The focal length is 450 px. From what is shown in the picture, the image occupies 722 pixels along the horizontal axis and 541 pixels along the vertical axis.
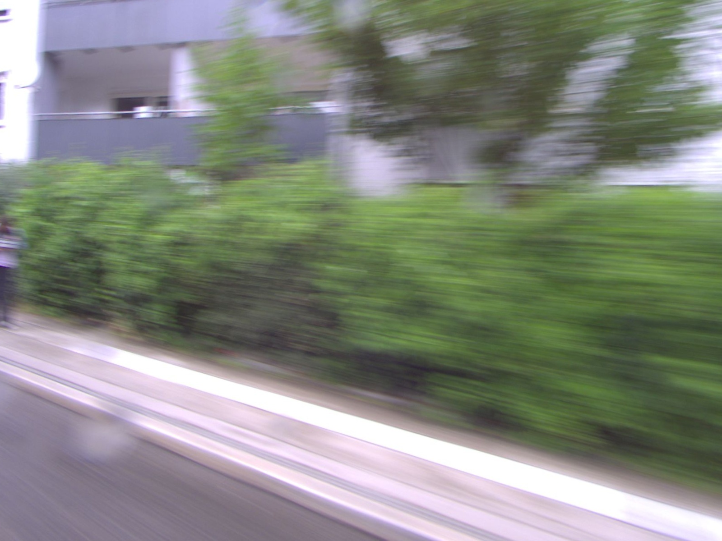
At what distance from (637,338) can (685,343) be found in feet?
1.21

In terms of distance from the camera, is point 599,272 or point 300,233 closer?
point 599,272

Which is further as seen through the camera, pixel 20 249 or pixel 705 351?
pixel 20 249

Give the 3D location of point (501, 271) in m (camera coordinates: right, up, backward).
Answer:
(1.31, -0.01, -4.14)

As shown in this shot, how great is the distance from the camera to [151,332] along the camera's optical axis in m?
7.17

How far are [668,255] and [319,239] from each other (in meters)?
3.42

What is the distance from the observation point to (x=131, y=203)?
21.7 ft

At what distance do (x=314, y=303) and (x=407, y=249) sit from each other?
156cm

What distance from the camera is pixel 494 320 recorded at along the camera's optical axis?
408 centimetres

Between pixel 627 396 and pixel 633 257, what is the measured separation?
1.21 metres

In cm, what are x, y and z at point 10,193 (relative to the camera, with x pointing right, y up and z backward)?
(-659, 140, -858)

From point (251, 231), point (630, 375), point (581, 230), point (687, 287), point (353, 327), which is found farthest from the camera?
point (251, 231)

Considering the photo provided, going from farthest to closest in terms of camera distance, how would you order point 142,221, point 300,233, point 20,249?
1. point 20,249
2. point 142,221
3. point 300,233

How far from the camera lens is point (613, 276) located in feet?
12.4

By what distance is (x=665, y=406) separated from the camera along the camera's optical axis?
3.80 m

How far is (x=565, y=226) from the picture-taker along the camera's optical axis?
4.26m

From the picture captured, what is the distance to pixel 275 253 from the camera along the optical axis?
17.8 feet

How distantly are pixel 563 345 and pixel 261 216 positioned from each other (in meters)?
3.60

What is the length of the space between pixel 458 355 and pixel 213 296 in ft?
11.5

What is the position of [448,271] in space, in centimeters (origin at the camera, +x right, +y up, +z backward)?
(85, -1, -430)

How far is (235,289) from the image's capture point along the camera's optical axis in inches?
236

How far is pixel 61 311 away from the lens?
320 inches
